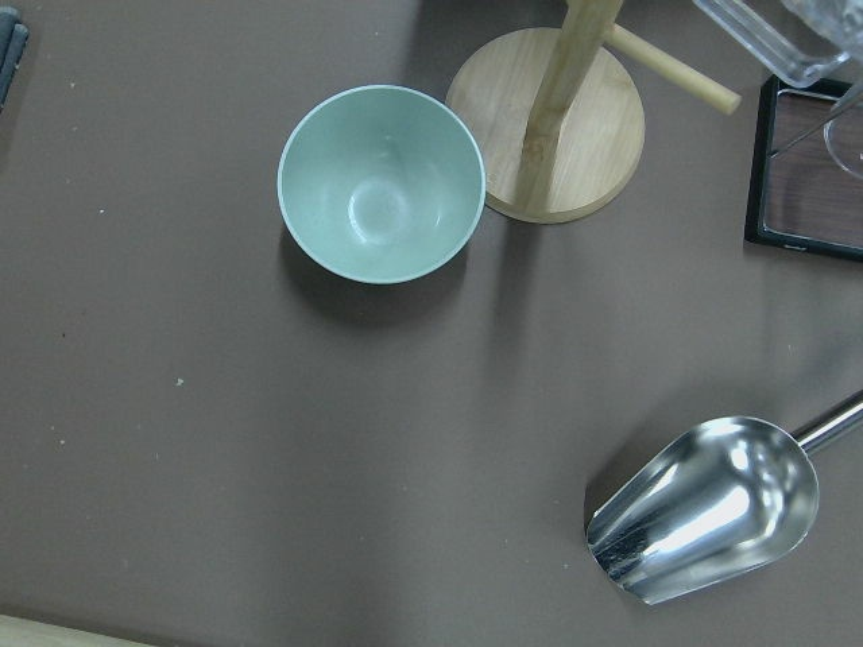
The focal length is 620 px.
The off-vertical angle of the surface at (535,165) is 87 deg.
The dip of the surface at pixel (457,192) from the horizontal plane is 55 deg.
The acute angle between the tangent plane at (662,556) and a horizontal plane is 10 deg.
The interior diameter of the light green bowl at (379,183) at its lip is 125 mm.
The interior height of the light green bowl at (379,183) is 45 mm.
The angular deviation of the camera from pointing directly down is 8 deg.
